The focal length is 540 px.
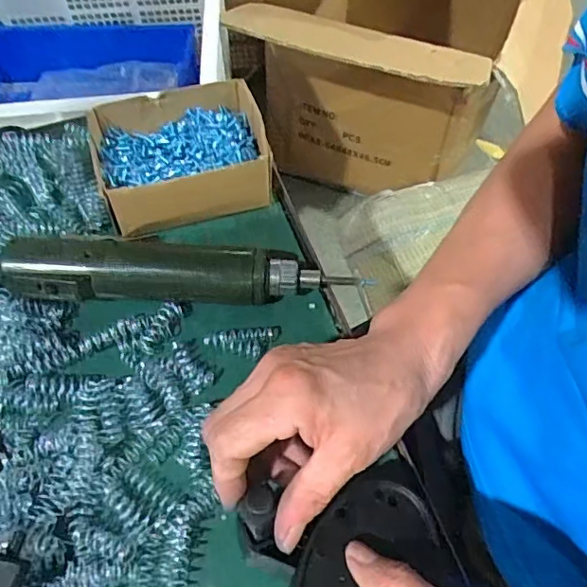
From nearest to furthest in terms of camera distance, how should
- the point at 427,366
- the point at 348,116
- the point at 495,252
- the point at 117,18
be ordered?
the point at 427,366
the point at 495,252
the point at 348,116
the point at 117,18

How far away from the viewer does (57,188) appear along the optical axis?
1.433 ft

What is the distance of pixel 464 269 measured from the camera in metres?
0.298

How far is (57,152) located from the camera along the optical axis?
461mm

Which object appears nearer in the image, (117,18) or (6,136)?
(6,136)

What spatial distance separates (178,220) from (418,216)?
30.8cm

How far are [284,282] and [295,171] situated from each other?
91.5cm

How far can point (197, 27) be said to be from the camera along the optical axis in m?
1.246

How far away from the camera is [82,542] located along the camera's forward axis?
0.298 m

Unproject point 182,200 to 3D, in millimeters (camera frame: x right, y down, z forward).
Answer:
(-82, -69, 398)

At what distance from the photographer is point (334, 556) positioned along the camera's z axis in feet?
0.877

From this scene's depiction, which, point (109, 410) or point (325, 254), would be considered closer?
point (109, 410)

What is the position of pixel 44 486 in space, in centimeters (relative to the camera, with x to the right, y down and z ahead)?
(-14.4, 11.2, 31.3)

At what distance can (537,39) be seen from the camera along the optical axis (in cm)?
110.8

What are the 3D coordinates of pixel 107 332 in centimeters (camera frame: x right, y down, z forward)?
(-12.9, 2.7, 37.3)

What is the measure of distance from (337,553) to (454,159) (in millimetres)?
1029

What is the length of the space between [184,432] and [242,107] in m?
0.267

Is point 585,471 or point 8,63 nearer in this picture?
point 585,471

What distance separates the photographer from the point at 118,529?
0.305m

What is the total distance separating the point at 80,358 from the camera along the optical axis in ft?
1.197

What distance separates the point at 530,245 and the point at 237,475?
20.5 centimetres

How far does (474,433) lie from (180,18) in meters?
1.187

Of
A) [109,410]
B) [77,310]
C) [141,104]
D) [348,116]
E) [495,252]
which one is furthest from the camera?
[348,116]
